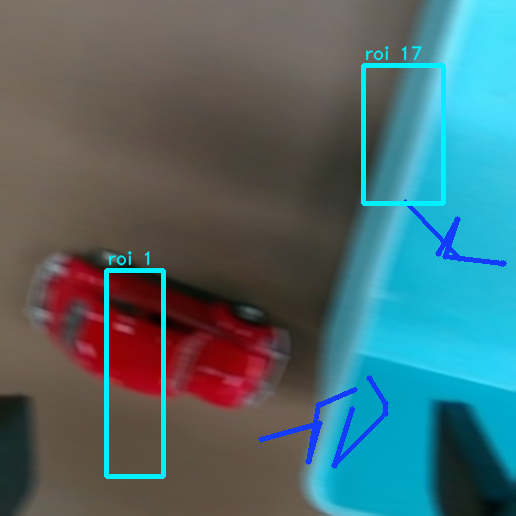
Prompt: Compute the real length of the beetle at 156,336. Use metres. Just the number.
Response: 0.116

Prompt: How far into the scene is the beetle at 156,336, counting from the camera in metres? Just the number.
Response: 0.292

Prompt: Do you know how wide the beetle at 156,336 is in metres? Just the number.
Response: 0.050

